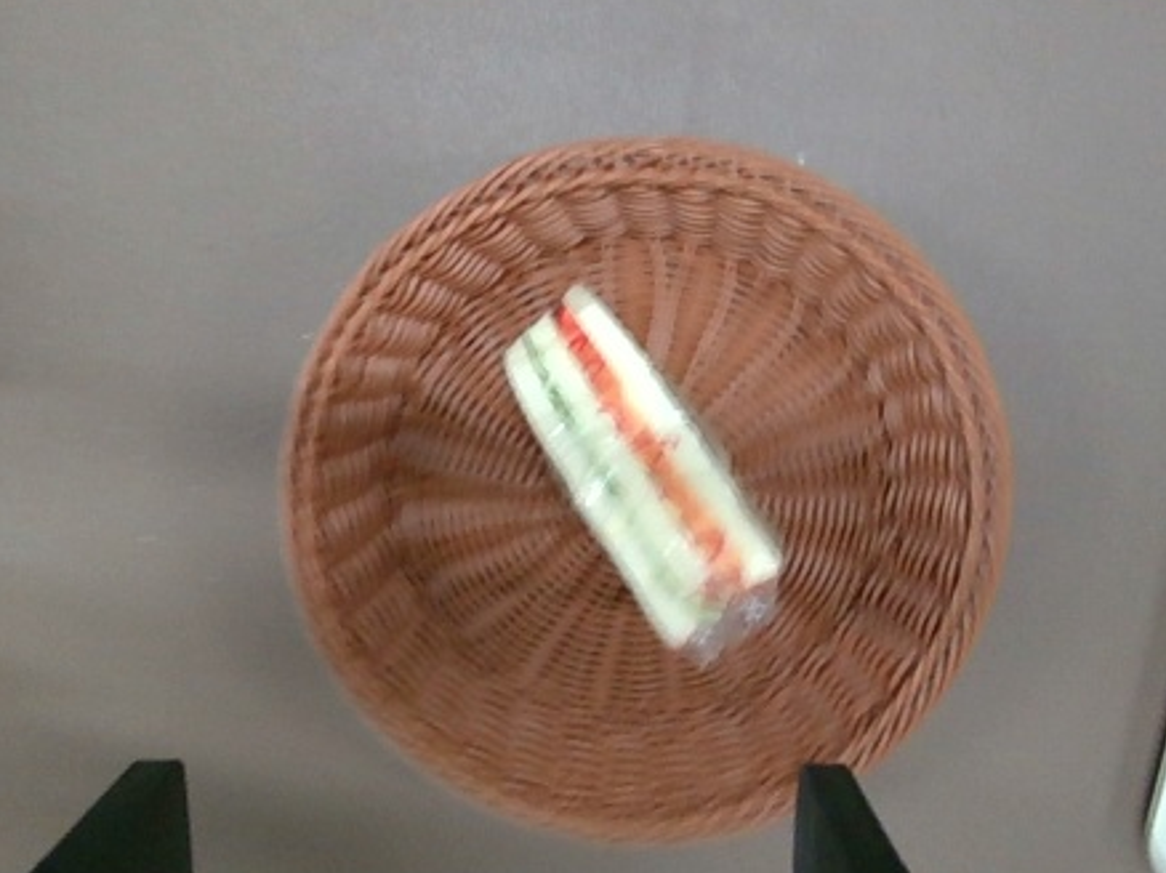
Query: The length of the sandwich at (x=640, y=469) is what? Answer in cm. Digits only.
Result: 15.0
Query: Would you say the sandwich at (x=640, y=469) is wider than 9 cm? Yes or no?
Result: No
